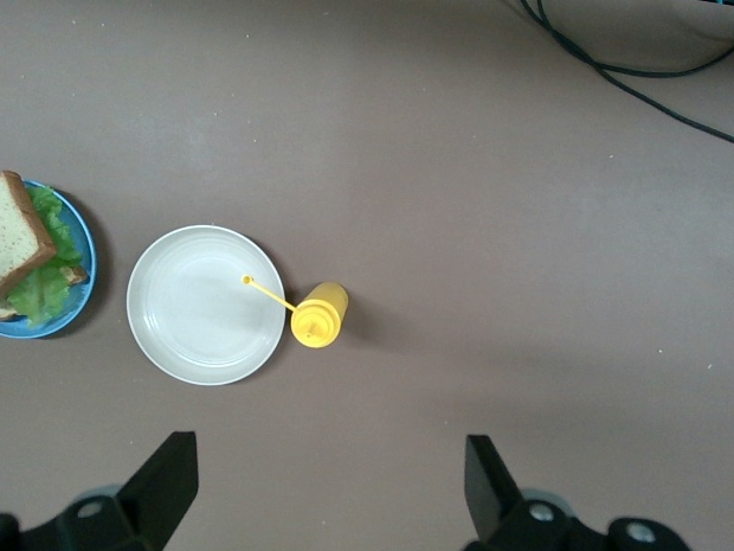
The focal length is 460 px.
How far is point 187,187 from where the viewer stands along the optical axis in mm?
571

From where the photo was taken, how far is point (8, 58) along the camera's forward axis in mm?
561

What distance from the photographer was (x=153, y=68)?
557mm

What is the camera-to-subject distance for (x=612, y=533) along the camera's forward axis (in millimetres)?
97

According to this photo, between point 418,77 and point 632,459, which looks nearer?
point 418,77

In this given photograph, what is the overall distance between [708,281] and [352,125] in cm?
47.9

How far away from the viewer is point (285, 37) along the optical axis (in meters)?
0.55

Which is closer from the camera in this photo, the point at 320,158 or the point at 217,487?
the point at 320,158

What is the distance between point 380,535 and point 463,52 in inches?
24.55

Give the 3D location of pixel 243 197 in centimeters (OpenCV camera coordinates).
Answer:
(-15.4, -9.7, 56.9)

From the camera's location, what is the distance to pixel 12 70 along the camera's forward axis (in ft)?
1.84

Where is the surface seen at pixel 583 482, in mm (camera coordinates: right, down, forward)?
(282, 270, 592)

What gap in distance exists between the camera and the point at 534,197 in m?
0.56

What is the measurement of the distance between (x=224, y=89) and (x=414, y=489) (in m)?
0.56

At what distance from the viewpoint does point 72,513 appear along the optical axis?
0.334ft

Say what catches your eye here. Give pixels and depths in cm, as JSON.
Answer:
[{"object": "sandwich", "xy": [13, 235], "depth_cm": 51.6}]

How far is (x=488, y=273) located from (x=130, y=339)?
46.7 centimetres

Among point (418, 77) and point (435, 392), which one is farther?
point (435, 392)
